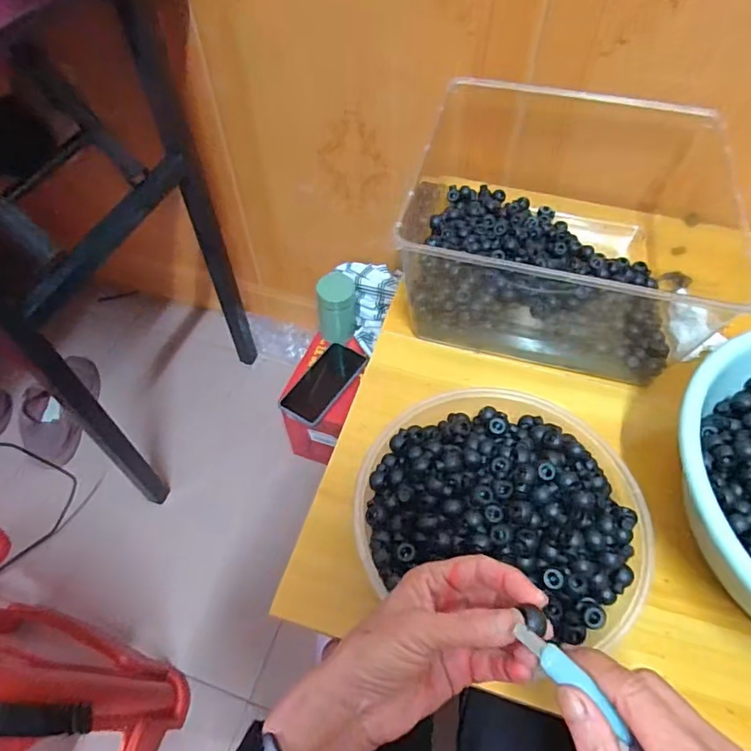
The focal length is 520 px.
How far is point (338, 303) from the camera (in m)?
0.888
